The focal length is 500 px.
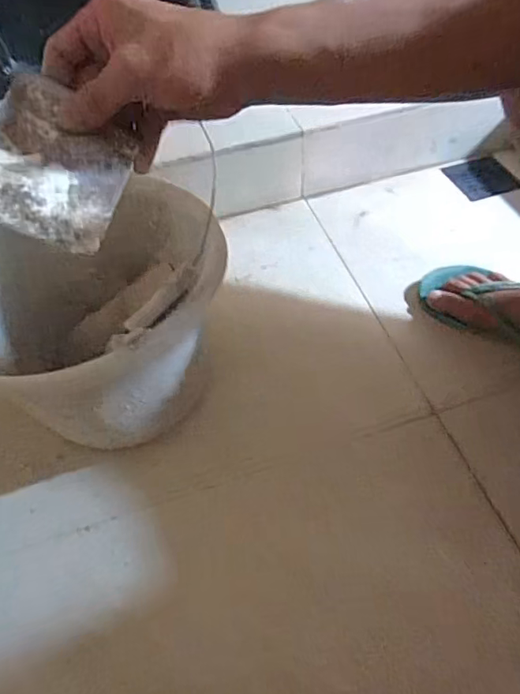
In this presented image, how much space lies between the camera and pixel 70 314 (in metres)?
0.602

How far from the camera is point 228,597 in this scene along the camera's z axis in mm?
478

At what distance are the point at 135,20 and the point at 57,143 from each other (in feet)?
0.277

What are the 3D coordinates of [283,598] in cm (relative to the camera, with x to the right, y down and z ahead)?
(2.3, 24.0, 47.5)

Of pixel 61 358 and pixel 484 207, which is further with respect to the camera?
pixel 484 207

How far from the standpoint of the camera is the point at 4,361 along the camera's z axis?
0.548 meters

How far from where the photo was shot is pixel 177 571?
0.493m

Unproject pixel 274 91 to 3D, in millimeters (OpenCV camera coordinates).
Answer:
(9, -161, 322)

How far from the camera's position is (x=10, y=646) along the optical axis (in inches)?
18.25

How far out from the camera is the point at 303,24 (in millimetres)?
297

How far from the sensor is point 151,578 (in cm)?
48.7

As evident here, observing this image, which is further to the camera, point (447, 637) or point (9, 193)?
point (447, 637)

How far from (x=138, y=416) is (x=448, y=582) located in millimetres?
340

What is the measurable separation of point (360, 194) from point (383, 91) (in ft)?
1.599

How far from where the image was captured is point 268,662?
0.434 meters

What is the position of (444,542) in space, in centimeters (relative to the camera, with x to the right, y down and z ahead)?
(18.3, 19.3, 49.0)

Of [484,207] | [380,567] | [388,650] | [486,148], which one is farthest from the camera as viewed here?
[486,148]

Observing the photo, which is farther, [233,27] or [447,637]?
[447,637]

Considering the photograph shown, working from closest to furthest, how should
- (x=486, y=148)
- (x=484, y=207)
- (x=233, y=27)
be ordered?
(x=233, y=27), (x=484, y=207), (x=486, y=148)

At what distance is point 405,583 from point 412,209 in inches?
21.72

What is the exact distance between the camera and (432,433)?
0.566 m

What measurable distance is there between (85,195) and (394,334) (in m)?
0.432

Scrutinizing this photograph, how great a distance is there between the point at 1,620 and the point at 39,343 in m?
0.290
